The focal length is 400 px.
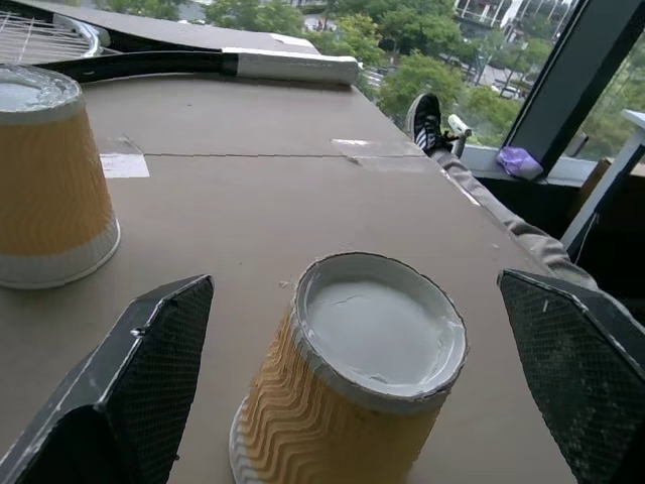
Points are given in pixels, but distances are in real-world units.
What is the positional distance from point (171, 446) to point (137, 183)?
230mm

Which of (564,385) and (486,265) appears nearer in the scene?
(564,385)

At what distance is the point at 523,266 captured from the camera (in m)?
0.302

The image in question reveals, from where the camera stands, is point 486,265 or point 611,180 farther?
point 611,180

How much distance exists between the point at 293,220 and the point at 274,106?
0.675 feet

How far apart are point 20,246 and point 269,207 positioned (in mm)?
147

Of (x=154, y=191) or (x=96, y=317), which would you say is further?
(x=154, y=191)

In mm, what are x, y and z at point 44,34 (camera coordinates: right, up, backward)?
(-277, 211, -400)

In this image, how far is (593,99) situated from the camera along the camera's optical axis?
115.3 centimetres

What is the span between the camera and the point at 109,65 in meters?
0.370

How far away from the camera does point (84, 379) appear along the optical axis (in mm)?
61

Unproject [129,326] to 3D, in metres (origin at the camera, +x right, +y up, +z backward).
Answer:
(-0.033, -0.015, -0.070)

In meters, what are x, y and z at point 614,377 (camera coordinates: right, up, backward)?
(0.047, -0.021, -0.063)

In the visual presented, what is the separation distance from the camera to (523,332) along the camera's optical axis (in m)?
0.092

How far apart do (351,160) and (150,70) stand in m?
0.228

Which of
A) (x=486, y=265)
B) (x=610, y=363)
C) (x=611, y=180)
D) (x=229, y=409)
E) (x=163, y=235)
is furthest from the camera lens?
(x=611, y=180)

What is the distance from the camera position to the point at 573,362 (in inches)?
2.88

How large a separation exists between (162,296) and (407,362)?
0.067 metres

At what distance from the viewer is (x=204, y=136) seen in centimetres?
33.7

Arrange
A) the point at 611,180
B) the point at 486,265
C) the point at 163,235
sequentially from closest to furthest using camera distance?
the point at 163,235, the point at 486,265, the point at 611,180

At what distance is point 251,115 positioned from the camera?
0.396 metres

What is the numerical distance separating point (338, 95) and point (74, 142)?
0.380 metres

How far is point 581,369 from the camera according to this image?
0.071 metres
